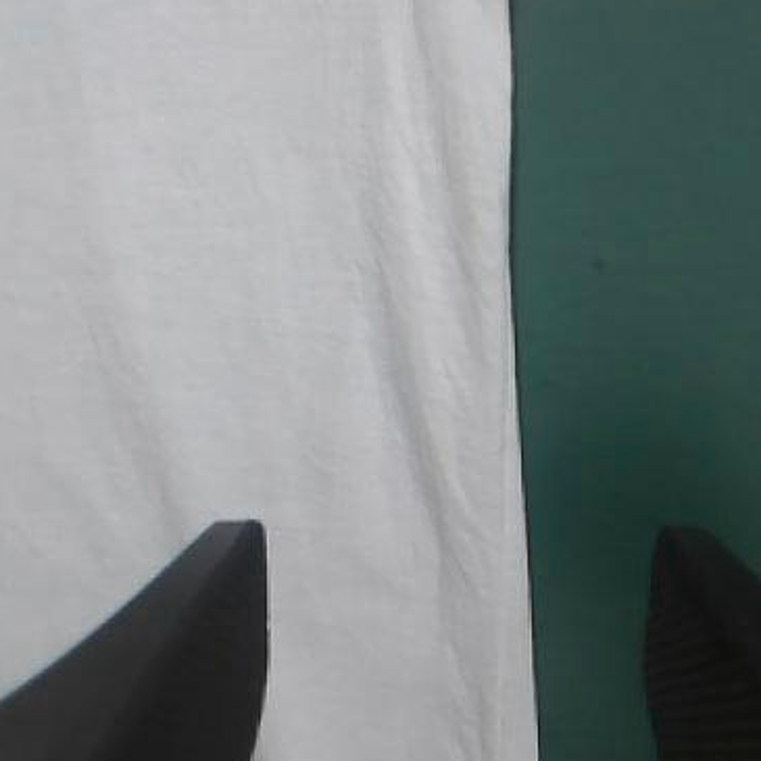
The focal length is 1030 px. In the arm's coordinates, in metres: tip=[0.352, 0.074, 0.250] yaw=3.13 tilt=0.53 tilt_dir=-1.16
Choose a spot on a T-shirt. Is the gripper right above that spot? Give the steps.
T-shirt: pixel (144, 146)
Where the gripper would land: (588, 513)
Error right in the picture ~ -0.134 m
Error up in the picture ~ 0.107 m
Picture right, in the arm's axes = (cos(yaw), sin(yaw)) = (cos(3.13), sin(3.13)) = (-1.000, 0.012)
Picture up, in the arm's axes = (-sin(yaw), cos(yaw)) = (-0.012, -1.000)
Move = error right * picture right + error up * picture up = -0.134 * (-1.000, 0.012) + 0.107 * (-0.012, -1.000) = (0.133, -0.109) m
New position = tip + move = (0.352, 0.074) + (0.133, -0.109) = (0.485, -0.035) m
Length of the move = sqrt(0.133**2 + (-0.109)**2) = 0.172 m
Lined up (within 0.02 m)? 0.172 >= 0.02, so no
